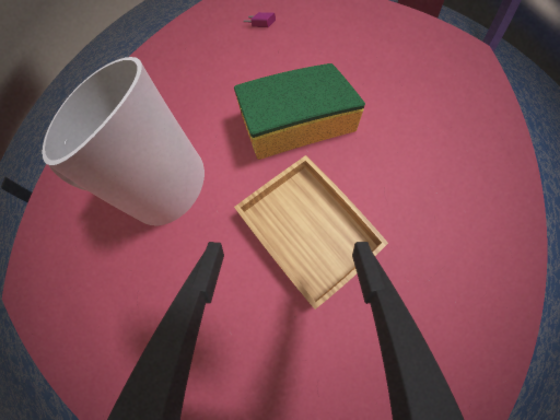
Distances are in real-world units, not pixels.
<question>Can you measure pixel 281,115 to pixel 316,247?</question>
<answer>10.0 cm</answer>
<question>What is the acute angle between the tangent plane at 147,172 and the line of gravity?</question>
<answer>0°</answer>
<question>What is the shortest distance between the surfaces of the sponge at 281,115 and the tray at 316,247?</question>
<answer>1.7 cm</answer>
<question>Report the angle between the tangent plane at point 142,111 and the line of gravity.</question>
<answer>0°</answer>
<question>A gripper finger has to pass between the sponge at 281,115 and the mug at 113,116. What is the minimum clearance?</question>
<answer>4.7 cm</answer>
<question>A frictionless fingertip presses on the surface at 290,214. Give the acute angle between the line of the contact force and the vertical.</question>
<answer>0°</answer>
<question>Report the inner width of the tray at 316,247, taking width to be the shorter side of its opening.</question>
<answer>6.1 cm</answer>
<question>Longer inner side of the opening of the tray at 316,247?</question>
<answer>8.3 cm</answer>
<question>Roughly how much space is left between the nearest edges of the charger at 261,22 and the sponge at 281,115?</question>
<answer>17.9 cm</answer>
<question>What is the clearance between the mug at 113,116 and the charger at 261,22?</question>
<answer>24.2 cm</answer>
